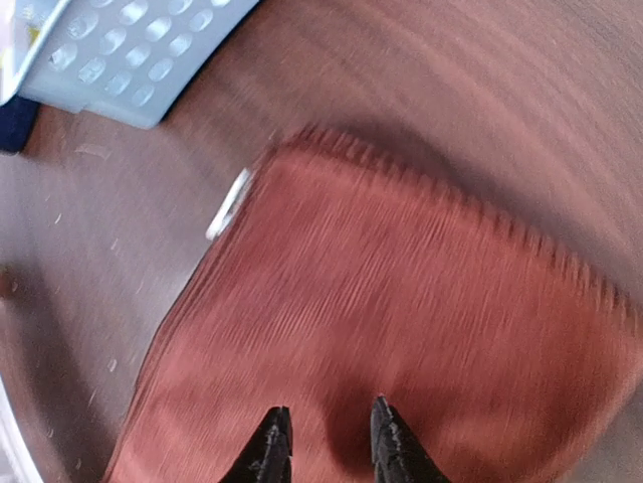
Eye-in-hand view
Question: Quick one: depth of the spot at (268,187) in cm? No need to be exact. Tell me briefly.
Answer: 12 cm from the camera.

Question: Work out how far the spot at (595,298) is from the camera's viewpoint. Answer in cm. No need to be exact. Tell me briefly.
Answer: Roughly 8 cm.

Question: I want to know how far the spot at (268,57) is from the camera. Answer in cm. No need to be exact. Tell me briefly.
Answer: Maybe 14 cm.

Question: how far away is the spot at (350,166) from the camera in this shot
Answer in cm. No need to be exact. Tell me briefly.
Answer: About 11 cm from the camera.

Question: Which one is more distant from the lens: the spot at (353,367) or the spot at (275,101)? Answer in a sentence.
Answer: It's the spot at (275,101).

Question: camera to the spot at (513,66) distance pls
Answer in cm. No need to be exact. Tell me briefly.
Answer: Around 10 cm.

